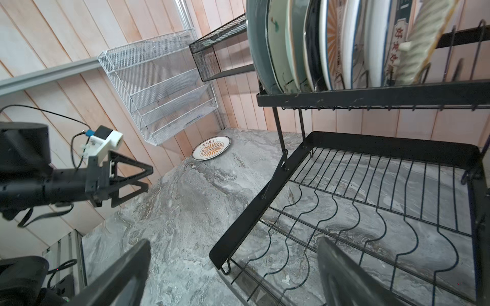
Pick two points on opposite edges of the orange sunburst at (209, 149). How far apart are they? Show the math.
Actual size ~ 10.7 cm
Opposite edges: (200, 154), (223, 143)
Size in pixels = sqrt((223 - 200)**2 + (154 - 143)**2) = 25 px
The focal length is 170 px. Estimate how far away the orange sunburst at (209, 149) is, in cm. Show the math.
Depth = focal length * actual size / size in pixels = 170 * 10.7 / 25 = 72.8 cm
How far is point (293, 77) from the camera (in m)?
0.23
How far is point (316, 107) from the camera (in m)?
0.23
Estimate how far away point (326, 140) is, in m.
0.46
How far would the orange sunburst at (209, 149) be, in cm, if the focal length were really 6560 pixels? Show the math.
Depth = focal length * actual size / size in pixels = 6560 * 10.7 / 25 = 2807.7 cm
